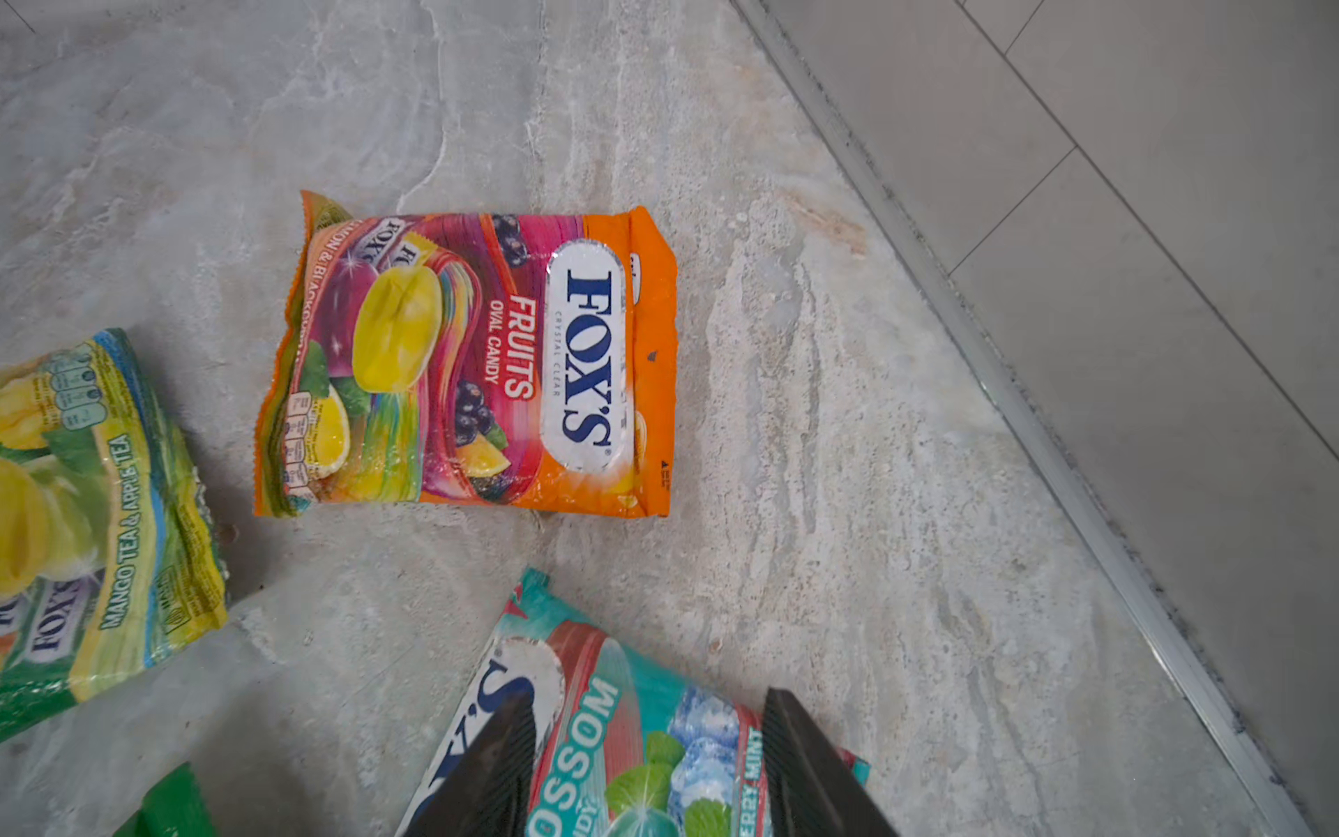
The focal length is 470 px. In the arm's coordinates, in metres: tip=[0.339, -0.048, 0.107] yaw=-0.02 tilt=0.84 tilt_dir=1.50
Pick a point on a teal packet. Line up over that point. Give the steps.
Teal packet: pixel (637, 768)
Going straight down, the gripper lands at: (628, 689)
Offset right in the image: about 0.003 m
Offset up in the image: about -0.023 m
Image right, in the arm's axes = (cos(yaw), sin(yaw)) = (cos(-0.02), sin(-0.02)) = (1.000, -0.020)
Image up, in the arm's axes = (-sin(yaw), cos(yaw)) = (0.020, 1.000)
Move = offset right * image right + offset up * image up = 0.003 * (1.000, -0.020) + (-0.023) * (0.020, 1.000) = (0.003, -0.023) m
Target = tip + move = (0.339, -0.048) + (0.003, -0.023) = (0.342, -0.071) m
Distance to move = sqrt(0.003^2 + (-0.023)^2) = 0.023 m
Lined up already (within 0.02 m)? 0.023 >= 0.02, so no
